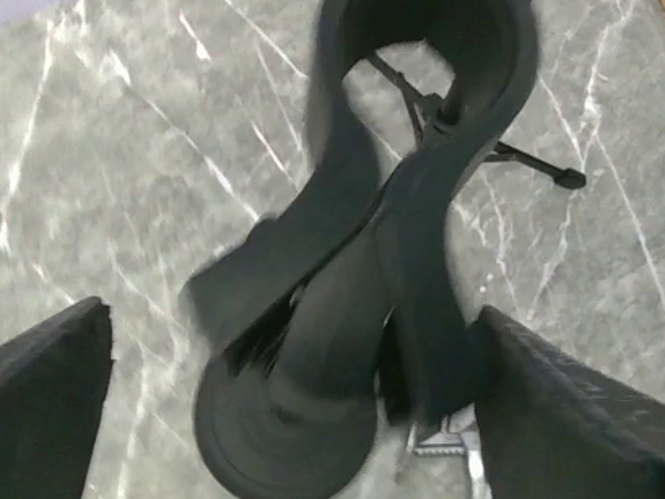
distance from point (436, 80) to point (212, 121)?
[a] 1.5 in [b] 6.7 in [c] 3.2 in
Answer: b
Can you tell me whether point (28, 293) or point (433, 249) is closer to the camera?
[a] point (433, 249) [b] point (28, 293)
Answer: a
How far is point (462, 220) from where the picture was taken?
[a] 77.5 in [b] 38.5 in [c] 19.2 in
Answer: c
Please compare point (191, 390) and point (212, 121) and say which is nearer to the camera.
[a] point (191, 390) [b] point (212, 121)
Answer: a
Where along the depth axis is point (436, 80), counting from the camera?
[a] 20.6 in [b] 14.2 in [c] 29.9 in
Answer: a
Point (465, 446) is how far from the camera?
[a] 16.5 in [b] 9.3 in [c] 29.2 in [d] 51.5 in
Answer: a
